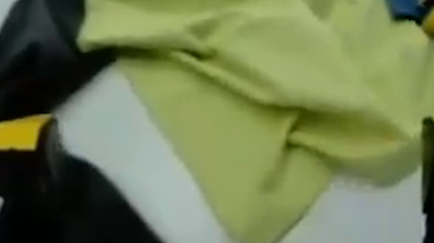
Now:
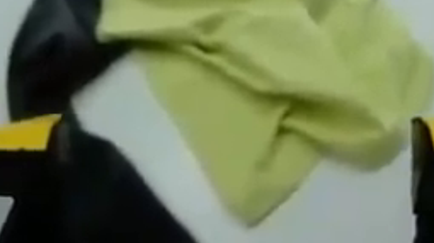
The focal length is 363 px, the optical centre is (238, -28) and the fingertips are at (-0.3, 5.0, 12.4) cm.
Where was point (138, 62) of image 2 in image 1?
[125, 71]
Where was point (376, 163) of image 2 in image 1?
[393, 178]
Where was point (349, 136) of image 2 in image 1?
[364, 150]
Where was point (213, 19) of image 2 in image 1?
[207, 22]
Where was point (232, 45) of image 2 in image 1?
[228, 50]
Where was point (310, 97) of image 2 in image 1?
[319, 107]
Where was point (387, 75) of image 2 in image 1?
[400, 78]
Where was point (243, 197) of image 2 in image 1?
[247, 224]
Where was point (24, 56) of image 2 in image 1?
[1, 67]
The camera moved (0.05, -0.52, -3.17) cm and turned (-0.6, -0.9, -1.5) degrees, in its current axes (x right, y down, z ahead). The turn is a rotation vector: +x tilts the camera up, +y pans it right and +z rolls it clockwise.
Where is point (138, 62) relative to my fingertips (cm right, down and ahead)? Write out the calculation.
Match in image 1: (125, 71)
Lens distortion: too large to triangulate
Depth ≈ 29.9 cm
Right of the camera ≈ -8.6 cm
Down from the camera ≈ 7.8 cm
From the fingertips = (right, down, depth) − fingertips = (-8.6, 7.8, 29.9) − (-0.3, 5.0, 12.4) = (-8.3, 2.8, 17.5) cm
Between the fingers? no
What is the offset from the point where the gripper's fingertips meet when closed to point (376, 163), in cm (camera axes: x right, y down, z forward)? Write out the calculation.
Match in image 1: (393, 178)
Lens distortion: too large to triangulate
Depth ≈ 22.7 cm
Right of the camera ≈ 10.3 cm
Down from the camera ≈ 14.2 cm
From the fingertips = (right, down, depth) − fingertips = (10.3, 14.2, 22.7) − (-0.3, 5.0, 12.4) = (10.6, 9.2, 10.3) cm
Between the fingers? no
